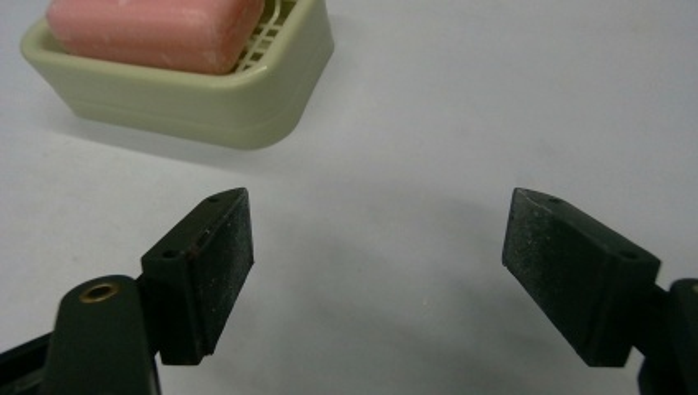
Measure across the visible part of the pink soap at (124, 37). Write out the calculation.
True size ≈ 7.9 cm
Edge pixels: (55, 37), (249, 37)
Size in pixels = 249 − 55 = 194 px
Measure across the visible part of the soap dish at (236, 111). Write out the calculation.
True size ≈ 12.0 cm
Edge pixels: (57, 92), (321, 69)
Size in pixels = √((321 − 57)² + (92 − 69)²) = 265 px
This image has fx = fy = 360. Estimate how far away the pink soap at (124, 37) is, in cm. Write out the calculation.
Depth = focal length × true size / size in pixels = 360 × 7.9 / 194 = 14.7 cm
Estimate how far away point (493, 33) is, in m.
0.179
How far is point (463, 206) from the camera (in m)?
0.131
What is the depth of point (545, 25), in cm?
17.9
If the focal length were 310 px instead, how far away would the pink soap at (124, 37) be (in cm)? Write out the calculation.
Depth = focal length × true size / size in pixels = 310 × 7.9 / 194 = 12.6 cm
